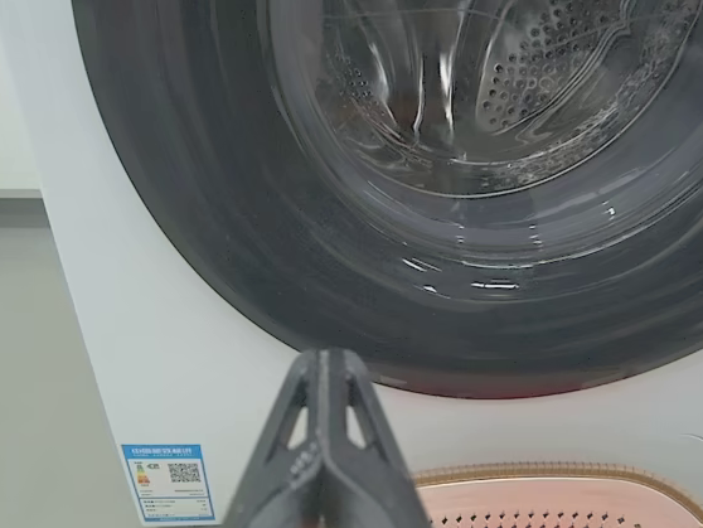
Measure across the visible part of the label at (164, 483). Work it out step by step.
Real size ≈ 6.9 cm
Edge pixels: (131, 485), (207, 482)
Size in the image = √((207 − 131)² + (485 − 482)²) = 76 px
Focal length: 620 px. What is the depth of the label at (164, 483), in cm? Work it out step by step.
Depth = focal length × real size / size in the image = 620 × 6.9 / 76 = 56.3 cm
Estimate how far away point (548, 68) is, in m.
0.391
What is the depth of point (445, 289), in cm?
41.3
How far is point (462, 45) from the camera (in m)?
0.380
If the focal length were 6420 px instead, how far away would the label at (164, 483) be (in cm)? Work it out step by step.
Depth = focal length × real size / size in the image = 6420 × 6.9 / 76 = 582.9 cm
